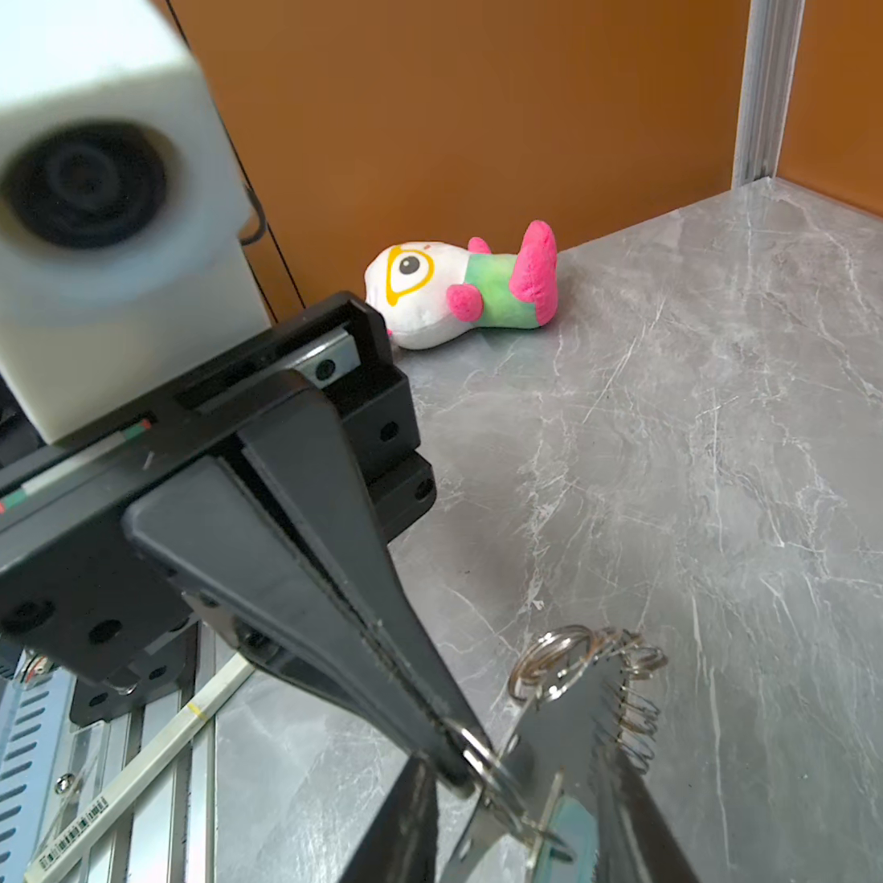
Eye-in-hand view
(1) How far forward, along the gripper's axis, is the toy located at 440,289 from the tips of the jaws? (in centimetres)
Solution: 43.9
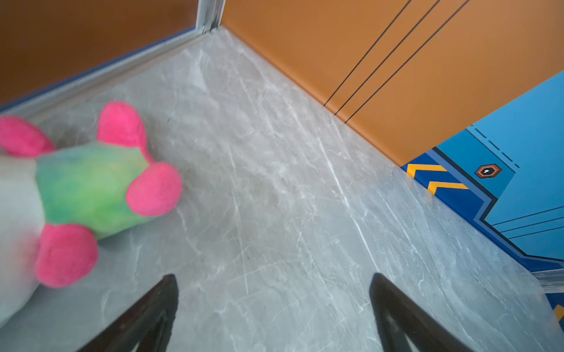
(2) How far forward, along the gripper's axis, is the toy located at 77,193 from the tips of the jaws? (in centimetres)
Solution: 5.7
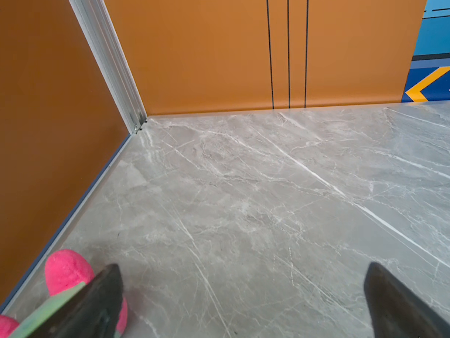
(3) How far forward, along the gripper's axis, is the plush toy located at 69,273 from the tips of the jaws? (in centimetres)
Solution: 9.7
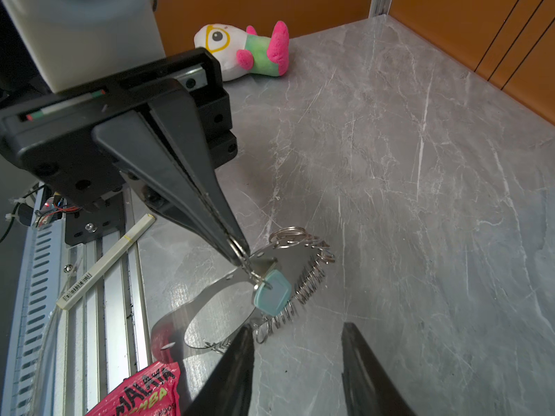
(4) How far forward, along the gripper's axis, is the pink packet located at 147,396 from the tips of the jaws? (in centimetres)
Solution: 6.0
